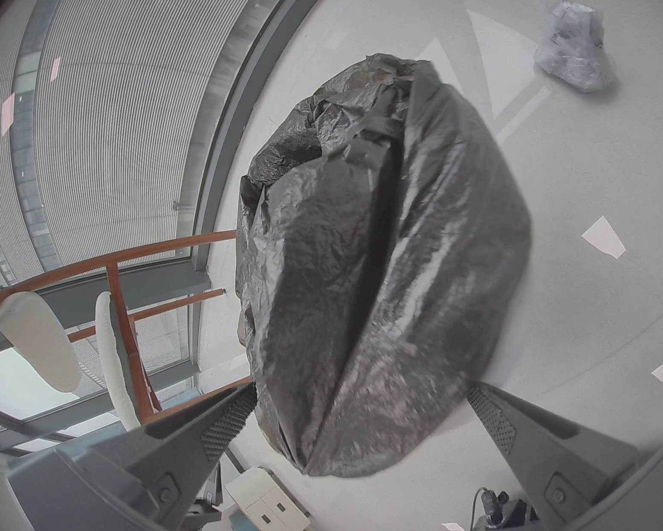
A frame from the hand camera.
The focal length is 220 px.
### i need the depth for the spot at pixel (227, 271)
(Unit: inches)
32.0 inches

### How far do you reckon the spot at pixel (287, 467) is from the spot at pixel (170, 370), in inches?
57.6 inches

### From the camera, how far is the spot at pixel (209, 102), in inches?
20.9 inches

### How far is the spot at pixel (214, 161) located from the spot at pixel (195, 365), in inches?
78.0 inches

### depth check: the spot at pixel (287, 467) vs the spot at pixel (214, 161), which is farther
the spot at pixel (287, 467)

### Along the viewing direction, how far away is the spot at pixel (170, 370), in inches?
66.3 inches

### Is the spot at pixel (199, 372) at less than 110 inches from the camera? Write 1 for yes and 0 for no.
1

### Tell me how far it is between the spot at pixel (227, 271) and the spot at pixel (199, 372). (Unit: inches)
67.4 inches

